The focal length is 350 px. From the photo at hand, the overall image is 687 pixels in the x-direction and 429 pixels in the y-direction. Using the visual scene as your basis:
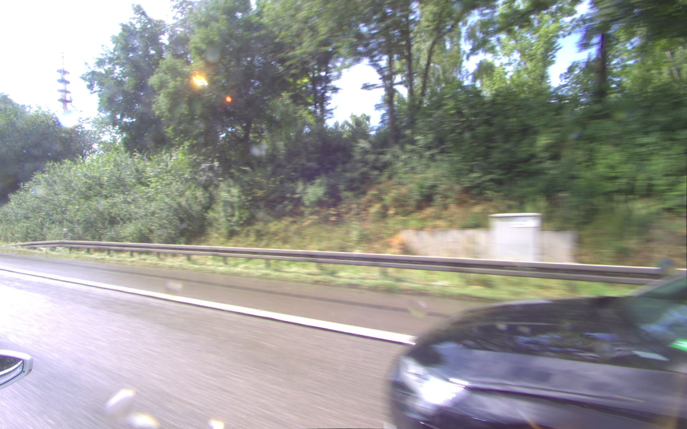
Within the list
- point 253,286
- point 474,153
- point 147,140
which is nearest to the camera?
point 253,286

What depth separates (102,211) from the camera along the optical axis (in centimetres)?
2179

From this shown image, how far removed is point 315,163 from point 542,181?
9740 millimetres

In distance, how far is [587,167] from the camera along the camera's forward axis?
413 inches

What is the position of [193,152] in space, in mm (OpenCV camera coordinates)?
(-10204, -4452, 23780)

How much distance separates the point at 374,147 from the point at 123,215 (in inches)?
598

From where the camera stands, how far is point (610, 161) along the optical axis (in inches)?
393

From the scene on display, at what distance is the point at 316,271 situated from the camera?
32.5 feet

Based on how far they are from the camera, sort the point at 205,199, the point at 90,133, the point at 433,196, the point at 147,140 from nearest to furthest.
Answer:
the point at 433,196 < the point at 205,199 < the point at 147,140 < the point at 90,133

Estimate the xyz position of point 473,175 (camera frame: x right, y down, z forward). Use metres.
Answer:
(4.60, -1.55, 12.42)

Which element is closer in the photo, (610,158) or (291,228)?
(610,158)

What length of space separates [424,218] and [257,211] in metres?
8.03

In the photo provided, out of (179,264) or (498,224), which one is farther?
(179,264)

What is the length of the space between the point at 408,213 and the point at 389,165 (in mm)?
2773

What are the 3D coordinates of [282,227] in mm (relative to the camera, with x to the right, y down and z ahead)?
(-2627, 270, 14990)

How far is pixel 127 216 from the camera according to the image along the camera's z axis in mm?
20635

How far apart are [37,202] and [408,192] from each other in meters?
30.7

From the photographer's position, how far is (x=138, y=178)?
2187cm

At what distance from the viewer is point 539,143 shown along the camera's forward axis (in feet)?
37.9

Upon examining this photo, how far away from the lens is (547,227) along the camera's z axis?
386 inches

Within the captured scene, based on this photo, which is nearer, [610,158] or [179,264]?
[610,158]

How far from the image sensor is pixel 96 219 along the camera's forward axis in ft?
71.2

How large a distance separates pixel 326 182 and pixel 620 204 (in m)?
10.4
